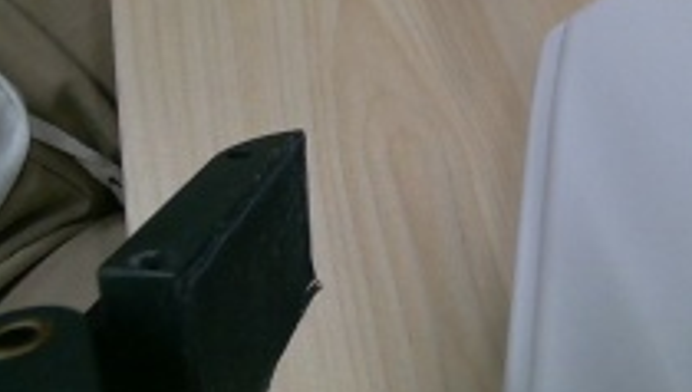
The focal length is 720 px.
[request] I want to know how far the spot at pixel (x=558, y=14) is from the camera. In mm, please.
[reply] 202 millimeters
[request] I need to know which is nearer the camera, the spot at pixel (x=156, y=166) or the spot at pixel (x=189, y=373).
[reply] the spot at pixel (x=189, y=373)
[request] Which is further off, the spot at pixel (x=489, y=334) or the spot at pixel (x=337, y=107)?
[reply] the spot at pixel (x=337, y=107)
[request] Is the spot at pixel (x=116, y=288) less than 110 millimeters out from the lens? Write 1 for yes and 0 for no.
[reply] 1
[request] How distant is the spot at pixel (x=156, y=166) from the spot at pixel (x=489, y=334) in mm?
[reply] 98 millimeters
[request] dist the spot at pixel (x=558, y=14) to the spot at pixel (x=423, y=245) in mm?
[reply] 82 millimeters
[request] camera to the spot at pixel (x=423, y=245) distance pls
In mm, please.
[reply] 178 millimeters
